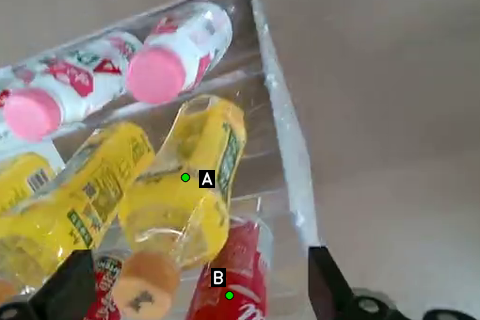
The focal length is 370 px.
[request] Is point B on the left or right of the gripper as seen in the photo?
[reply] right
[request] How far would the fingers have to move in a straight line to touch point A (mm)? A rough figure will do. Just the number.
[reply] 66
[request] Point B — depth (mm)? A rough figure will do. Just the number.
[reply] 226
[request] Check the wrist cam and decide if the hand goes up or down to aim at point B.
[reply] down
